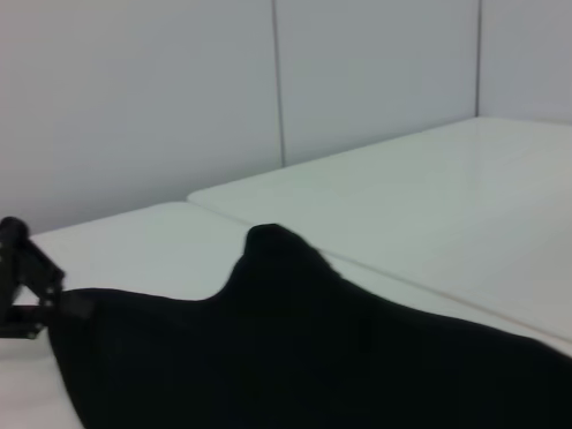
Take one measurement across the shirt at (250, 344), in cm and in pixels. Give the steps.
Real size: about 32.0 cm
Edge pixels: (51, 344), (544, 344)
Size in the image = 544 - 51 = 493 px
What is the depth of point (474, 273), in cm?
55.2
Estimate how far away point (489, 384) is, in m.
0.40
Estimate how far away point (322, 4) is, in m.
0.93
